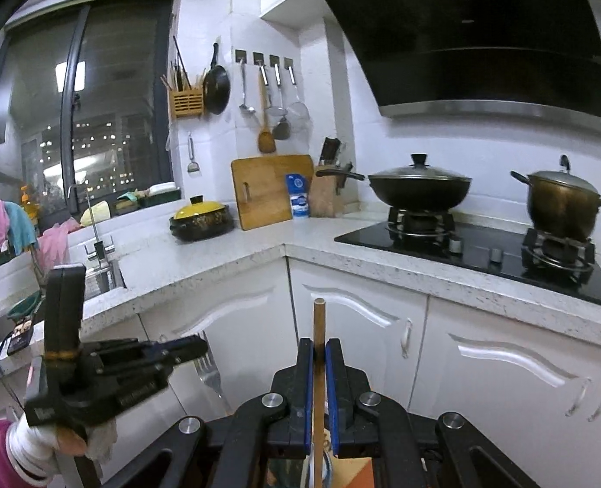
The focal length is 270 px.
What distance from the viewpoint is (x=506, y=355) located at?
14.78 inches

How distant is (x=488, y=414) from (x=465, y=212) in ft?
2.409

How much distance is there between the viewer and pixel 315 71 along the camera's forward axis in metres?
1.053

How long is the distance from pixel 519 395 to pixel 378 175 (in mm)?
659

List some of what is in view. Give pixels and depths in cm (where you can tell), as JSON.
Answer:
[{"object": "round wooden stick handle", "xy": [318, 361]}, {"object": "thin metal fork", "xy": [209, 372], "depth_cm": 23.8}]

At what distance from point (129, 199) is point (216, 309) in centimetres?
70.4

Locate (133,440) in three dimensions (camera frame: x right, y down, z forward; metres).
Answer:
(-0.505, 0.542, 0.502)

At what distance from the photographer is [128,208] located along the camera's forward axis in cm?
97.0

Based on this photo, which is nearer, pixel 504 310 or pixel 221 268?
pixel 504 310

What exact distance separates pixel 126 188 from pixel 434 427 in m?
1.323

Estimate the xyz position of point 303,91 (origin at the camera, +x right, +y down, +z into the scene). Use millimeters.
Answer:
(7, -732, 1122)

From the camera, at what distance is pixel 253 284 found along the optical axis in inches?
29.74

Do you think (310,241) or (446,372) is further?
(310,241)

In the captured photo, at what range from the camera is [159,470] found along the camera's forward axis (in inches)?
1.71

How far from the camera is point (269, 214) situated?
1074 mm

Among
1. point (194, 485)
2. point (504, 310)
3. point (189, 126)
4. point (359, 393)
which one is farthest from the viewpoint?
point (189, 126)

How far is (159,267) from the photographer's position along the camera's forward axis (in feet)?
2.275

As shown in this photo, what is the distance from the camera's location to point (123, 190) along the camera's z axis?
1.016 m
